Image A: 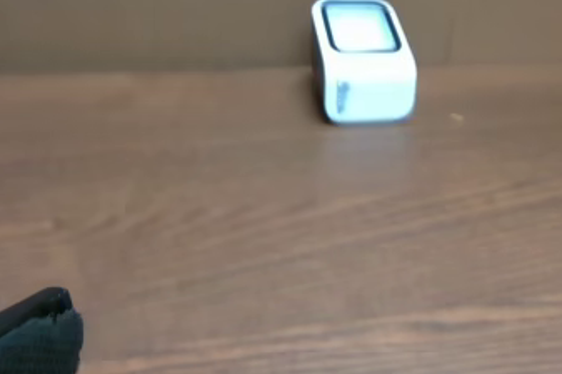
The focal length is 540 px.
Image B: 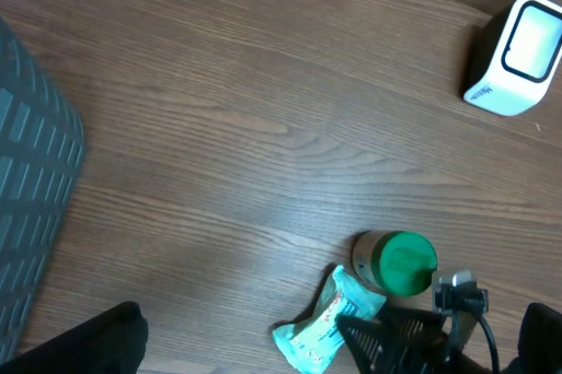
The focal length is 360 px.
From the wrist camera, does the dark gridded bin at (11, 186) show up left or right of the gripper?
Left
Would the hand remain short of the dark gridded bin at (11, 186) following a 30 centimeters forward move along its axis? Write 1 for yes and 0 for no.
0
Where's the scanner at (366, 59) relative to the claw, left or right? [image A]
Right
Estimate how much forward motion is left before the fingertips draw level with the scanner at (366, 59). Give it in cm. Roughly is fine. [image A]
41 centimeters
